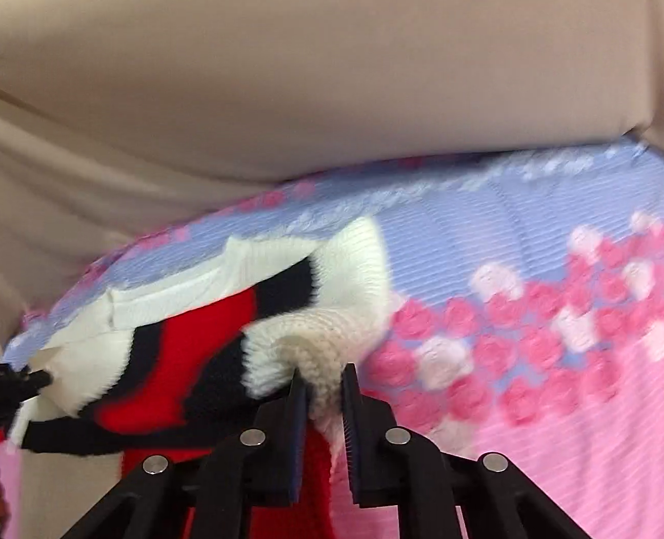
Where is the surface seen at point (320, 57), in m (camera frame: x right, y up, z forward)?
(-0.009, 0.183, 0.230)

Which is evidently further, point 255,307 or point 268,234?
point 268,234

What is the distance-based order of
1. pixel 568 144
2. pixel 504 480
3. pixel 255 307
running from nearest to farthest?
pixel 504 480
pixel 255 307
pixel 568 144

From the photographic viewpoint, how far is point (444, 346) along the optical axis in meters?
0.206

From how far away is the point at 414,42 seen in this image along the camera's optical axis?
213 millimetres

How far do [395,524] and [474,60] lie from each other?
1.161 feet

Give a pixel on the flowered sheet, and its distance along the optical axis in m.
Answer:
(581, 363), 0.163 m

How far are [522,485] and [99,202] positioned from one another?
54.6 cm

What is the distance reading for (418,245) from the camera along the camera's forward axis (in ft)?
0.894

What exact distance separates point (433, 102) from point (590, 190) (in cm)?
19.8

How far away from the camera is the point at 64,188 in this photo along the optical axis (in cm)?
34.6

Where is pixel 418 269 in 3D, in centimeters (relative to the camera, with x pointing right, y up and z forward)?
(7.1, 0.1, 25.7)

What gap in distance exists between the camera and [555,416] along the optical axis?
148mm

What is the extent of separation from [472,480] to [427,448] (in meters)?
0.016

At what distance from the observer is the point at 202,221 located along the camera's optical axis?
17.07 inches

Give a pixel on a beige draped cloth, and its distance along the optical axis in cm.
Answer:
(271, 82), 25.6 cm

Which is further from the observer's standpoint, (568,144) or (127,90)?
(568,144)

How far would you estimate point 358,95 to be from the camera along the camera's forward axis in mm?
264

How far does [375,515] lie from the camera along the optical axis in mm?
141
